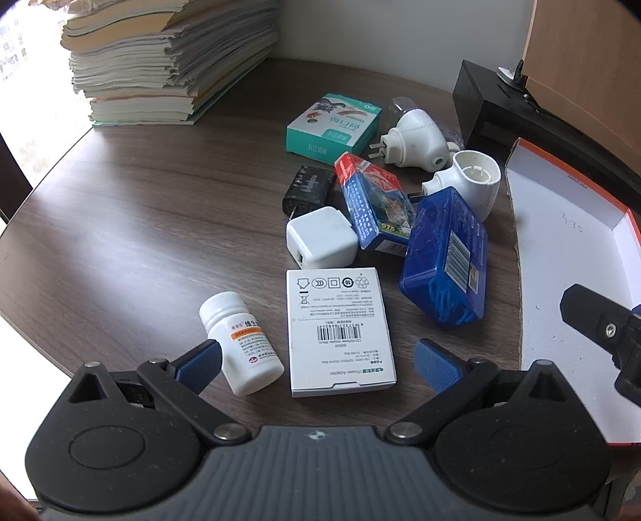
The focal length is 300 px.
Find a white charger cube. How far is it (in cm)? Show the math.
Location: (321, 239)
Endpoints: (286, 239), (357, 236)
Span in the image = sqrt((357 - 286)^2 + (239 - 236)^2) = 71 px
Physical span: about 5.0 cm
Depth = focal length * physical span / span in the image = 300 * 5.0 / 71 = 21.1 cm
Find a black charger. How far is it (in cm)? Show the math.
Location: (309, 192)
Endpoints: (288, 187), (331, 197)
Span in the image = sqrt((331 - 288)^2 + (197 - 187)^2) = 44 px
Physical span: about 3.5 cm
Depth = focal length * physical span / span in the image = 300 * 3.5 / 44 = 23.9 cm
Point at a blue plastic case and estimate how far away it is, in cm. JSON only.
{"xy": [445, 257], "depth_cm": 17.1}
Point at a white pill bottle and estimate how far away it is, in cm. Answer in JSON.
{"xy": [240, 345], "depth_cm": 15.5}
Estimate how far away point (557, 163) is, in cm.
27.5
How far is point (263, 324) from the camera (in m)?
0.197
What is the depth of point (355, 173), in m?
0.223
